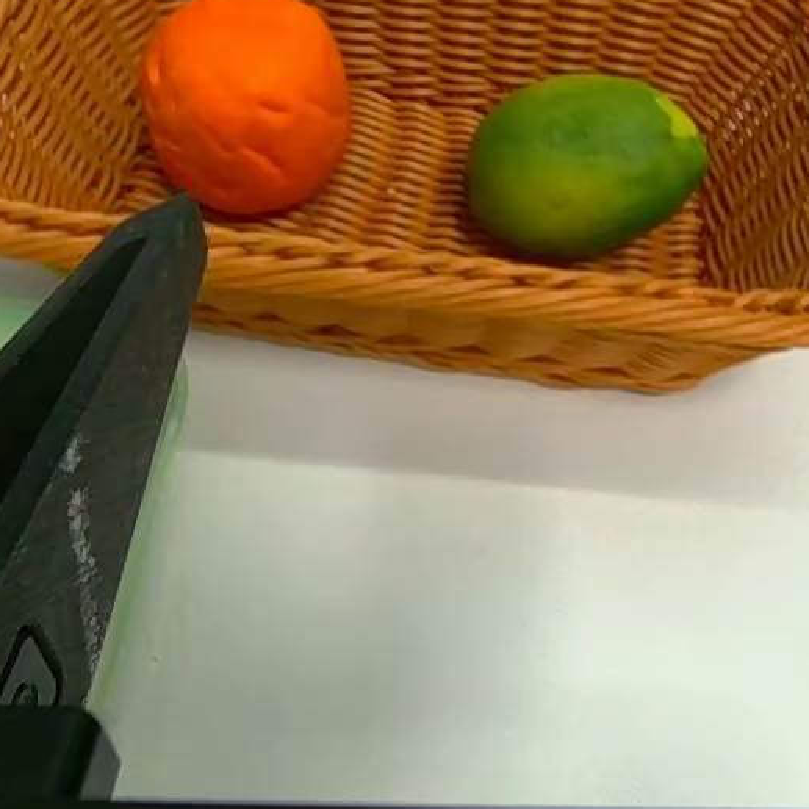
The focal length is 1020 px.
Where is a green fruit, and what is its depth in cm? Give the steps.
Pixel: (587, 165)
Endpoints: (474, 216), (681, 112)
Size in pixels = sqrt((681 - 474)^2 + (216 - 112)^2) = 232 px
Actual size: about 8.1 cm
Distance from the camera = focal length * actual size / size in pixels = 1020 * 8.1 / 232 = 35.6 cm
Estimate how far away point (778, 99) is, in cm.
39.1
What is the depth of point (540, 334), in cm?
32.9
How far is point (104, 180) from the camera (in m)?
0.38
